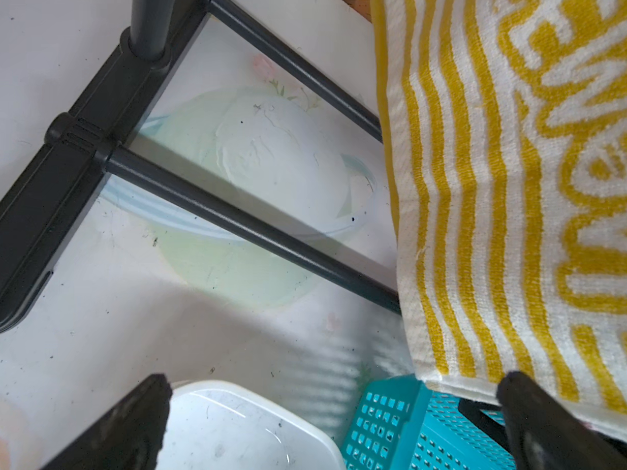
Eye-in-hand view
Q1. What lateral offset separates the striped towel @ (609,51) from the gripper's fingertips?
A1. 109 millimeters to the right

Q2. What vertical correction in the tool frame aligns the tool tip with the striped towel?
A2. 76 millimeters up

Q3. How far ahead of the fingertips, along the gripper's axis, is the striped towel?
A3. around 87 millimeters

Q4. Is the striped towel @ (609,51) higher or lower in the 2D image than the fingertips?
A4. higher

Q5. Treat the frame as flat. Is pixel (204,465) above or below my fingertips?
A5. below

